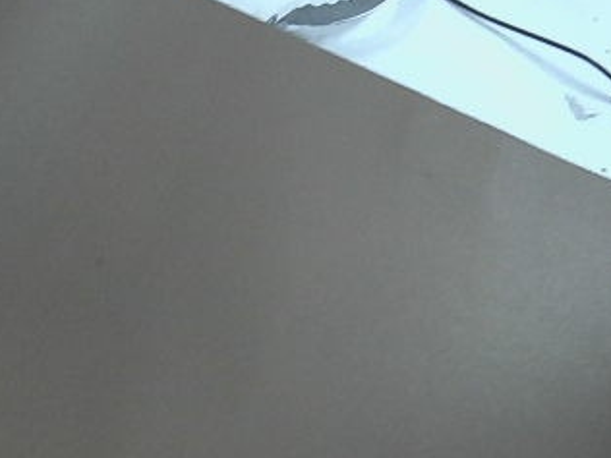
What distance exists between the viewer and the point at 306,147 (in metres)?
0.33

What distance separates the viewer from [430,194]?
1.090 ft

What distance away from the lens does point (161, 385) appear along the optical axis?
278 mm

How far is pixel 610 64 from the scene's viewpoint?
0.53 metres

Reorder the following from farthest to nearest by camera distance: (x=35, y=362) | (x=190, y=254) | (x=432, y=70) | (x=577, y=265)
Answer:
(x=432, y=70) → (x=577, y=265) → (x=190, y=254) → (x=35, y=362)

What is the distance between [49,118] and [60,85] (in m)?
0.01

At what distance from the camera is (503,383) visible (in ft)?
1.01

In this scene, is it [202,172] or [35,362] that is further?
[202,172]

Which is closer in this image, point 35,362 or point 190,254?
point 35,362

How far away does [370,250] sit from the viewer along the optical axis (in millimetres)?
316

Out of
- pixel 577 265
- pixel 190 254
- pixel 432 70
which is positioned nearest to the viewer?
pixel 190 254

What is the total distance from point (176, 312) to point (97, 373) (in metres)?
0.03

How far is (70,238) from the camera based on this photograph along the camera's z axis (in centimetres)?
29.1

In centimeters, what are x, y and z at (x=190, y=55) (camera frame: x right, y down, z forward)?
(-4.2, -6.4, 33.2)

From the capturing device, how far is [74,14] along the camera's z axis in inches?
12.83

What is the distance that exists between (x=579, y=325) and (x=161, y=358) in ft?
0.49

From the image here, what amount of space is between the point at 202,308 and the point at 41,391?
5.4 centimetres

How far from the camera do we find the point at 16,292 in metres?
0.28

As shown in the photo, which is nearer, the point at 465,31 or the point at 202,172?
the point at 202,172

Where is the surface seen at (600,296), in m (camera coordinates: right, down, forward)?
(0.110, 0.025, 0.332)

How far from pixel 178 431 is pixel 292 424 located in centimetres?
3.5

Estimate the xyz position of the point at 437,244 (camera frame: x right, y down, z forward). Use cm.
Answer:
(4.8, 0.6, 32.4)

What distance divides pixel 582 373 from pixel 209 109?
163 millimetres
